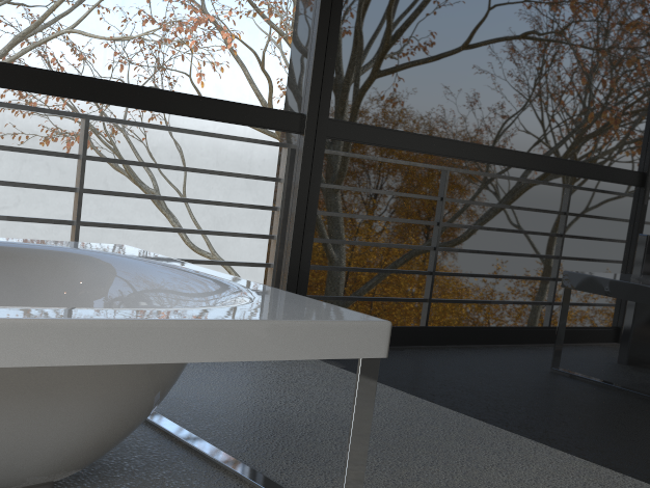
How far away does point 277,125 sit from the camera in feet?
13.5

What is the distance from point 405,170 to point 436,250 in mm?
375

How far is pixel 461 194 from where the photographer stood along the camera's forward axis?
3503 mm

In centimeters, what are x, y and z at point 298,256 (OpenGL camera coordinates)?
(-12, -6, -425)

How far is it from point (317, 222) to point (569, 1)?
150 centimetres

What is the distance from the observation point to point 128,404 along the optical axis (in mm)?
1983

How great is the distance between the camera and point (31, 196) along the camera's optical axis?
504 centimetres

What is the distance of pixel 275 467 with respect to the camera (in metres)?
2.50

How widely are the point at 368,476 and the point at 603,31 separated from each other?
5.34ft

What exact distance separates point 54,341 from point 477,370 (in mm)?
2115

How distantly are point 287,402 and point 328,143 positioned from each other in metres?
1.35

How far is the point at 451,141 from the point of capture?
356 cm

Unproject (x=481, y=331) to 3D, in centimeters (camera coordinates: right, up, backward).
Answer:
(57, -32, -338)

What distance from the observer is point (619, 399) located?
2.93 meters

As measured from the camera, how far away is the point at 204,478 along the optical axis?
2339 mm

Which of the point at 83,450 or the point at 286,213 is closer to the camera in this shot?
the point at 83,450

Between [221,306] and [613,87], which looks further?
[613,87]

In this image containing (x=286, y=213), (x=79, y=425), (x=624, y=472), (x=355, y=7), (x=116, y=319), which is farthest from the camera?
(x=286, y=213)

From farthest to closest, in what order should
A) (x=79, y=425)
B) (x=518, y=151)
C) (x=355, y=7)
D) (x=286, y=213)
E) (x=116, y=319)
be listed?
(x=286, y=213) → (x=355, y=7) → (x=518, y=151) → (x=79, y=425) → (x=116, y=319)

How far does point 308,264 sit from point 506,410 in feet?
4.20

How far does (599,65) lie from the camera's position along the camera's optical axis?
10.1ft

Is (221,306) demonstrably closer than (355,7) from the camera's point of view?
Yes

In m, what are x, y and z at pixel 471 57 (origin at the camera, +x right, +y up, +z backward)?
(0.54, 0.69, -3.51)
